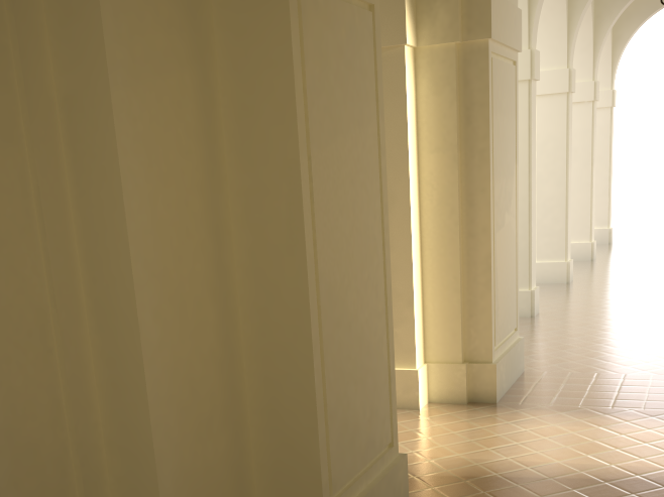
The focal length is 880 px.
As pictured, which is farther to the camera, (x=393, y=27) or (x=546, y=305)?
(x=546, y=305)

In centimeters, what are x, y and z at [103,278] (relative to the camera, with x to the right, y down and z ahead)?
(-110, 14, 427)

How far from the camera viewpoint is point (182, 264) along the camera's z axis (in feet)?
15.1

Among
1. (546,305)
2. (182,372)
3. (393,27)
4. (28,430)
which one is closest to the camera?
(28,430)

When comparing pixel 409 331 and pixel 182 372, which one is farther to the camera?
pixel 409 331

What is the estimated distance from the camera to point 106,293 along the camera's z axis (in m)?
4.27

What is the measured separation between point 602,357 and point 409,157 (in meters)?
4.02

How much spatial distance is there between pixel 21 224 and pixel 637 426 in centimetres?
610

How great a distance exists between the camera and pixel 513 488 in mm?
6681

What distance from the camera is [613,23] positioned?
822 inches

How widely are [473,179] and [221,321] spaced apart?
4.76 metres

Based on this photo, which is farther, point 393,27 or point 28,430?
point 393,27

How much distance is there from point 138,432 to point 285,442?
3.59ft

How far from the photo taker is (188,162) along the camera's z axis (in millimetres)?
4707

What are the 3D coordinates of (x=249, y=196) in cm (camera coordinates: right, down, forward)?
(-46, -28, 504)

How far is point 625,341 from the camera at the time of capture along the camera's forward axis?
469 inches

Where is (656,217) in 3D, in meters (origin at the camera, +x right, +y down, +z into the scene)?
(11.83, -1.07, 33.29)

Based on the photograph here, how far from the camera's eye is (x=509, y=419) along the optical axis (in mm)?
8558

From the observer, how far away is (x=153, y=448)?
428 cm

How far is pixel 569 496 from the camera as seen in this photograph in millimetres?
6446

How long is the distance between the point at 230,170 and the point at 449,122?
4409 mm

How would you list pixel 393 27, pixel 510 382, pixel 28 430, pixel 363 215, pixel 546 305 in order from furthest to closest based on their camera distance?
pixel 546 305
pixel 510 382
pixel 393 27
pixel 363 215
pixel 28 430

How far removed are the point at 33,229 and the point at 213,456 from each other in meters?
1.58
